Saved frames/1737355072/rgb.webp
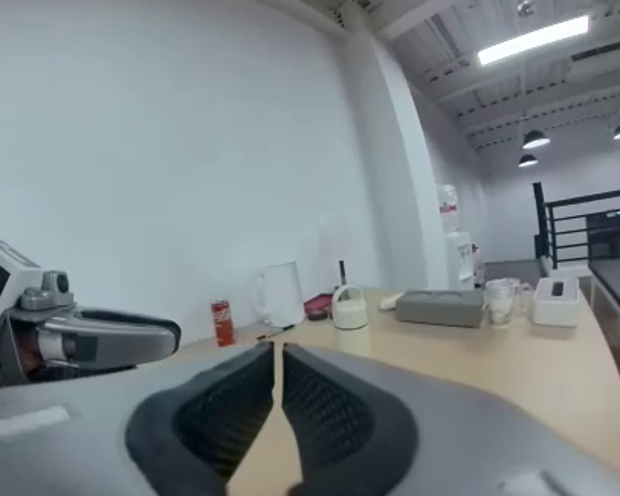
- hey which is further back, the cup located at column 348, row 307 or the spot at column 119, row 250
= spot at column 119, row 250
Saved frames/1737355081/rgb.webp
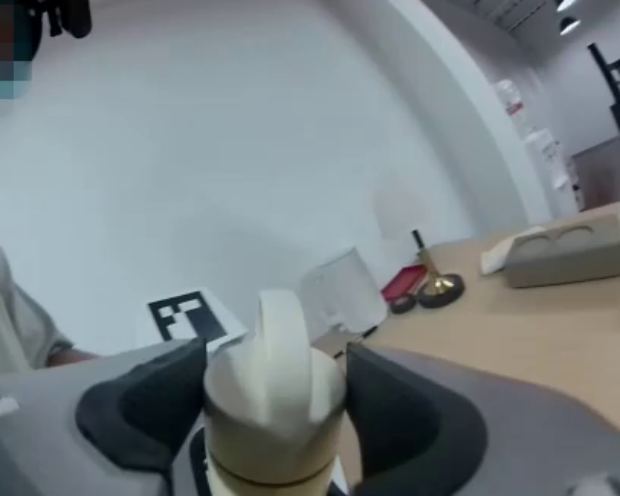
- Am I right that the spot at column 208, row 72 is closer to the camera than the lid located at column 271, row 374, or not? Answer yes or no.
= no
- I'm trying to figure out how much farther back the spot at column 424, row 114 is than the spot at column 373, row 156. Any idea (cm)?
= 18.8
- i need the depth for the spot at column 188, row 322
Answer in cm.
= 15.8
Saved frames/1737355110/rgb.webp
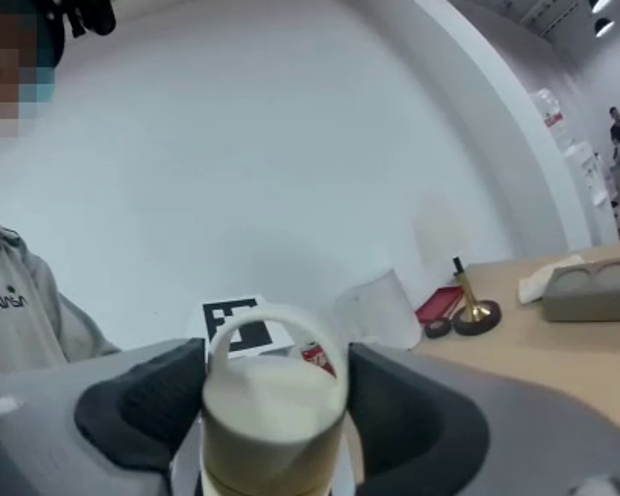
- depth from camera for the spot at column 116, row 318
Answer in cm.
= 51.4
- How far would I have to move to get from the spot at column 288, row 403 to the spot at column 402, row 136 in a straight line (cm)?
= 102.6
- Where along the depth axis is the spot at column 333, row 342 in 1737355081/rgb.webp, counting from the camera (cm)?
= 63.7
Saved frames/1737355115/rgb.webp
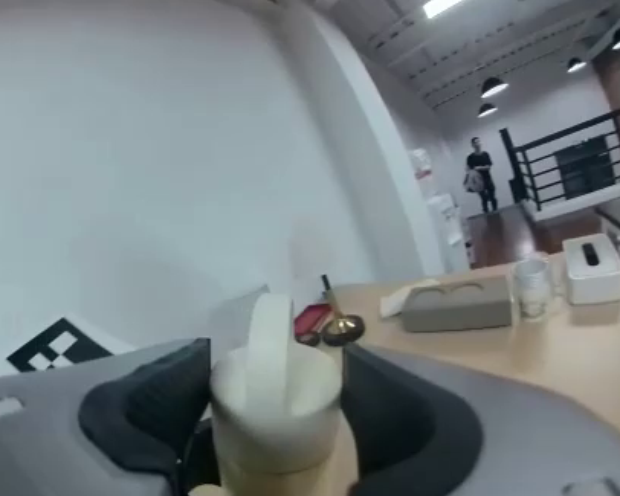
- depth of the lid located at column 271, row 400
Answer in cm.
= 7.0
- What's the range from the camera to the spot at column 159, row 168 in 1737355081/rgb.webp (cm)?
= 57.2
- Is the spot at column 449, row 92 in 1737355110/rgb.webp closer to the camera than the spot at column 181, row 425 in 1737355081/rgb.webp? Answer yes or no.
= no
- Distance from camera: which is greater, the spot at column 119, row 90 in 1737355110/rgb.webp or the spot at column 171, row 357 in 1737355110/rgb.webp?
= spot at column 119, row 90 in 1737355110/rgb.webp
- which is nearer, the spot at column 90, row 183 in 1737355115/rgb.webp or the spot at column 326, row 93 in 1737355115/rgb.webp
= spot at column 90, row 183 in 1737355115/rgb.webp
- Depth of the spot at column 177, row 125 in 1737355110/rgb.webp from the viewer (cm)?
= 62.9
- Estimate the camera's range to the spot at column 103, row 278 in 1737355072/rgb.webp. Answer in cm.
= 49.7
